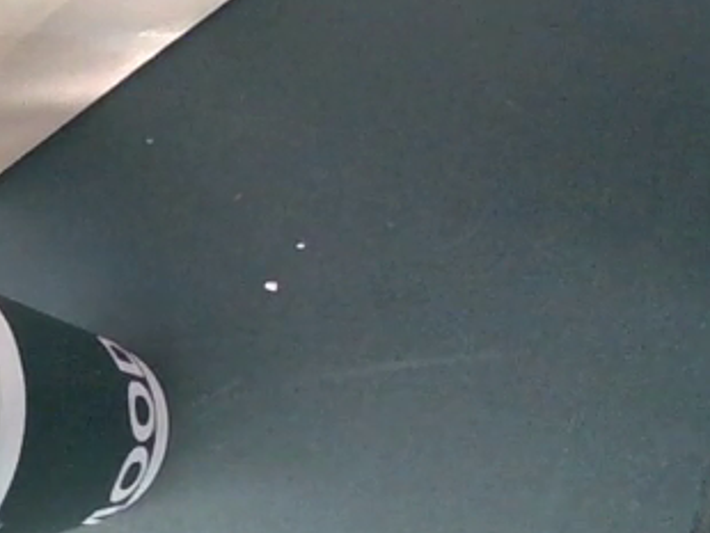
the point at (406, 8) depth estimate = 0.318 meters
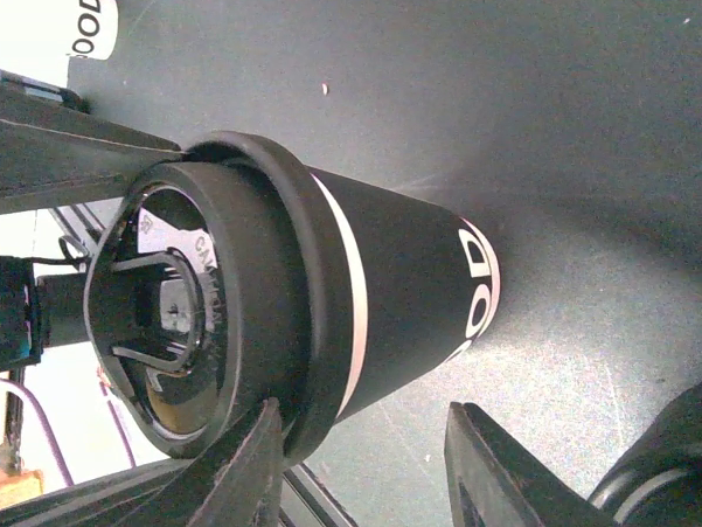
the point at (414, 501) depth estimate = 0.213 meters
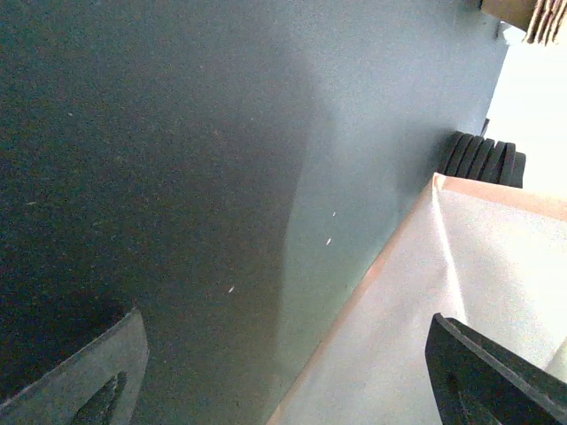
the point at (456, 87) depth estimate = 0.319 meters
